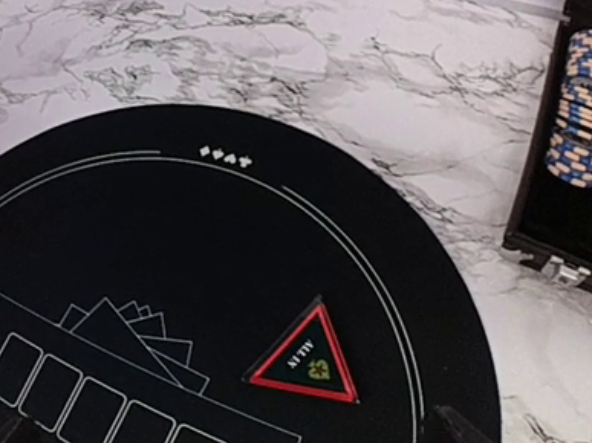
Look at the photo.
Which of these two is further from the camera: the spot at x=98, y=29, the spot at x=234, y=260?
the spot at x=98, y=29
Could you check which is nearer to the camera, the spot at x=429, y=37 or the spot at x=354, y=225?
the spot at x=354, y=225
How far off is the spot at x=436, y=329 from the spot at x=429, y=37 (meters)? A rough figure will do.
about 0.24 m
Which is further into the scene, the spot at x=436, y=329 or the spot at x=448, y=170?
the spot at x=448, y=170
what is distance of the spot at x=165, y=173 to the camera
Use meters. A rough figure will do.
about 0.38 m
